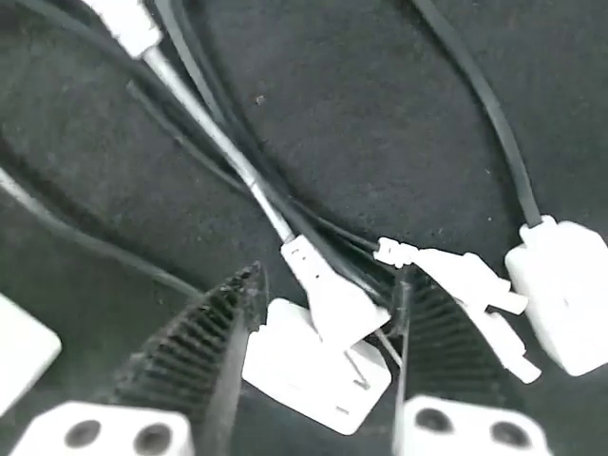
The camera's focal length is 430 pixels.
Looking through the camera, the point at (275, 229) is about fifteen centimetres away.
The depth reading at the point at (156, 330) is sixteen centimetres.
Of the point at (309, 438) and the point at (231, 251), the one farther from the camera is the point at (309, 438).
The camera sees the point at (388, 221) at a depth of sixteen centimetres.
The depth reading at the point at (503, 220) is sixteen centimetres.
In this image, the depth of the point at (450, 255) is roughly fifteen centimetres.
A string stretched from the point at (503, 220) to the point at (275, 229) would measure nine centimetres.
